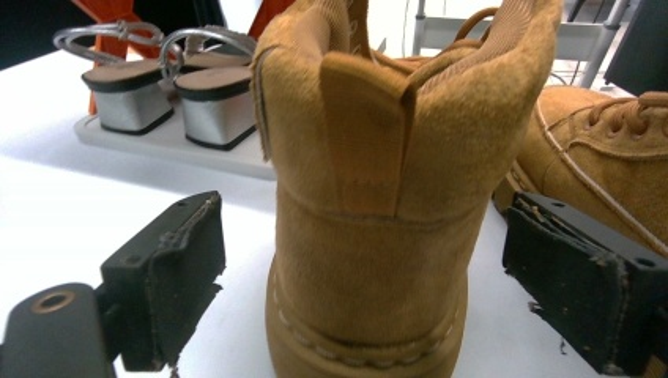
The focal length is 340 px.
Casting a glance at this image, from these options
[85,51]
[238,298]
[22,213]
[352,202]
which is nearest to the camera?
[352,202]

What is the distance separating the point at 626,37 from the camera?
1.48 metres

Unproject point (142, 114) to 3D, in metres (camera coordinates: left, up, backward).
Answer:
(0.173, 0.068, -0.310)

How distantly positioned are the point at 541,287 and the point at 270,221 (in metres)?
0.18

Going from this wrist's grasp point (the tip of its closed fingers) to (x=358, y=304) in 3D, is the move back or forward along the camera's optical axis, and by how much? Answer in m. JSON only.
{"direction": "back", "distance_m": 0.023}

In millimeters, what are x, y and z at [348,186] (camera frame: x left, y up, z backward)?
(-4, 0, -80)

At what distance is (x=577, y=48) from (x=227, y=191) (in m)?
1.69

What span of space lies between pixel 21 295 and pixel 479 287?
0.860ft

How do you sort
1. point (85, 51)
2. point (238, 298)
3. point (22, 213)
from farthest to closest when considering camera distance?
1. point (85, 51)
2. point (22, 213)
3. point (238, 298)

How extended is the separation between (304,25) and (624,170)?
13.9cm

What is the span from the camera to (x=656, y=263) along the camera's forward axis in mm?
61

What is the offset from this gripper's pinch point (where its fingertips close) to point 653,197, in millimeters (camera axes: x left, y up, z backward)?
(-109, 3, -13)

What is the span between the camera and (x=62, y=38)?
282mm

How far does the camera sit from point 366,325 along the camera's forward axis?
9.3cm

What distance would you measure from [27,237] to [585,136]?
0.34 m

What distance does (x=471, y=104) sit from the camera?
0.238 ft

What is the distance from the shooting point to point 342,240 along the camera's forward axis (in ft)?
0.26

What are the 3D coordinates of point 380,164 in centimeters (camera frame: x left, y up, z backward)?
(-1.1, 0.5, -7.9)

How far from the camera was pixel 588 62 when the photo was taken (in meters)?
1.42

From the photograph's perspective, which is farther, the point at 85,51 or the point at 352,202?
the point at 85,51

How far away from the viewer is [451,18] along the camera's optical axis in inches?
59.64

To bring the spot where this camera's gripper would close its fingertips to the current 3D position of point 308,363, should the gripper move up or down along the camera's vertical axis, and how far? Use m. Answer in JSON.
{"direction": "down", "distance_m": 0.045}

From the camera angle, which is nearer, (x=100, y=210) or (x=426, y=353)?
(x=426, y=353)

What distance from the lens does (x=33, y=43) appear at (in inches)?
44.91

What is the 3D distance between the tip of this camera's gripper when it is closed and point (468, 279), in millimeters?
116

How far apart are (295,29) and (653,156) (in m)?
0.14

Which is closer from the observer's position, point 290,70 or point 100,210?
point 290,70
